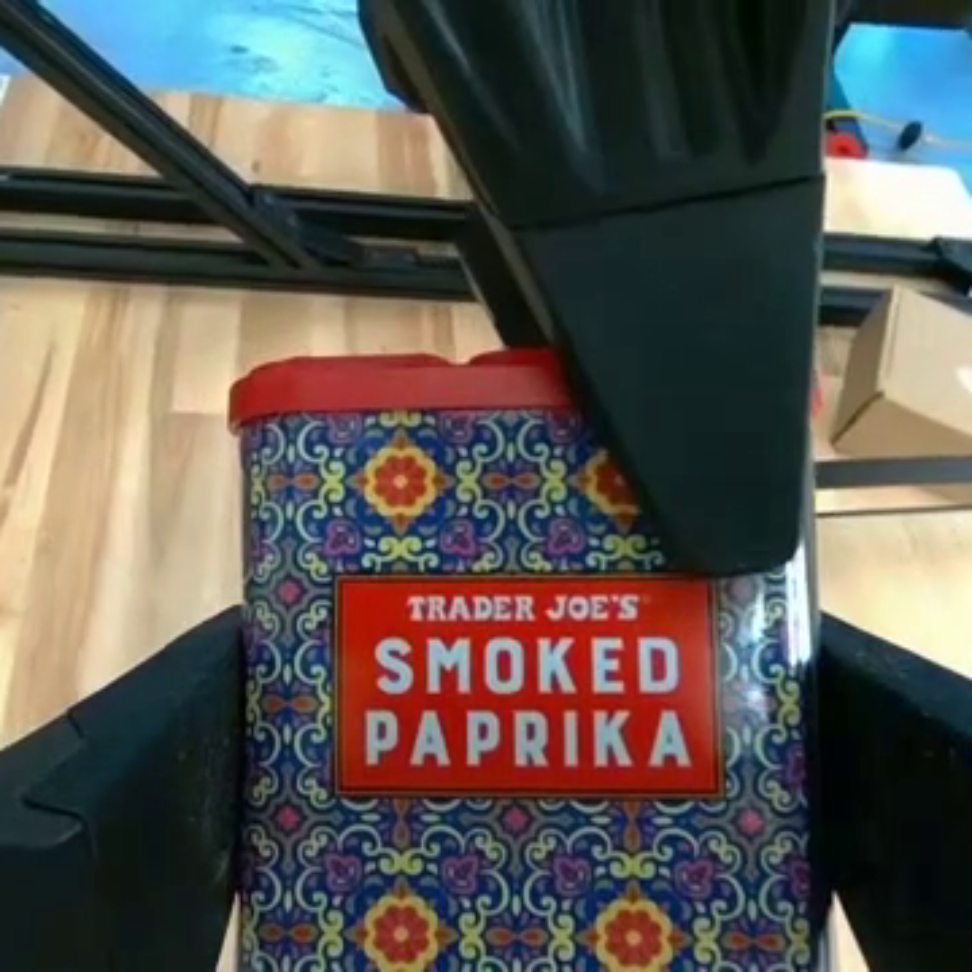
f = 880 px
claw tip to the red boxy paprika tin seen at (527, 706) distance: 1 inch
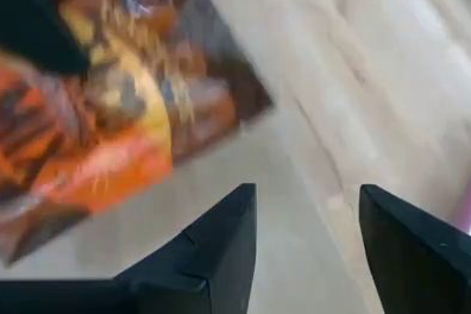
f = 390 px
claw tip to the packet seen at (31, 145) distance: 4 inches
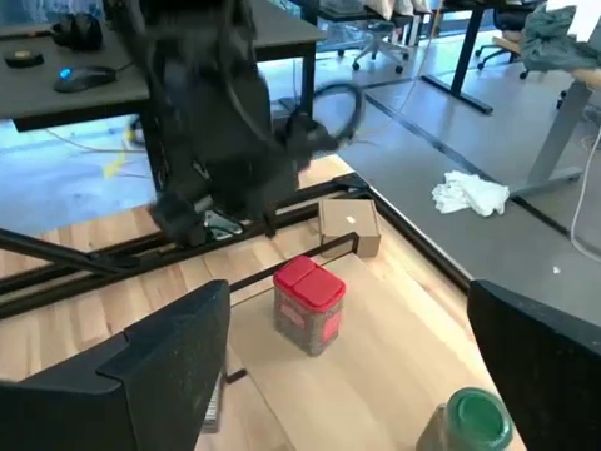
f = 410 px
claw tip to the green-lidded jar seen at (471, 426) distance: 9 inches
